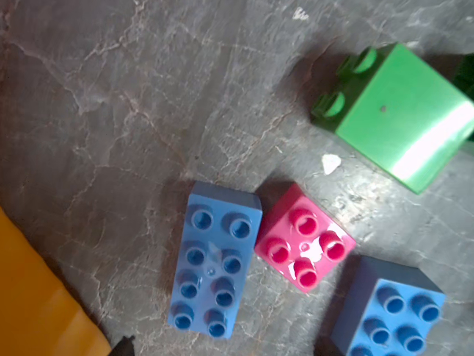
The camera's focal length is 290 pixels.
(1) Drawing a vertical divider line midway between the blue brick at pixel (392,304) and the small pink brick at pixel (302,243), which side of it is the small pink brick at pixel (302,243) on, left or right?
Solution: left
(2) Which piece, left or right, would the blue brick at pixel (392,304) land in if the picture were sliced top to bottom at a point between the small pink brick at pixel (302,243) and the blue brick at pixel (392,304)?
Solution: right
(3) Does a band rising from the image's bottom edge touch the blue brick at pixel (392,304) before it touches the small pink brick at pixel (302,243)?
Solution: yes
